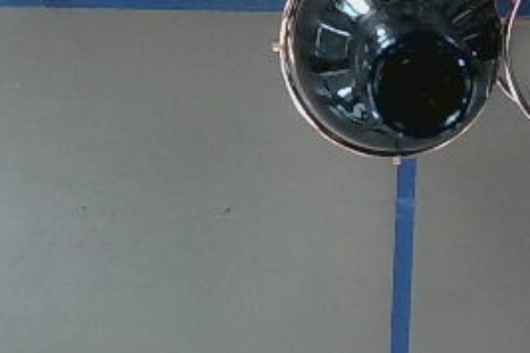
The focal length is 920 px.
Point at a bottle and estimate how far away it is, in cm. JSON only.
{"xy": [390, 42], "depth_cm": 21.3}
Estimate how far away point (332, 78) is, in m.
0.302
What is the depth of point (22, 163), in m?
0.475
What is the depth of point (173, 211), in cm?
48.0
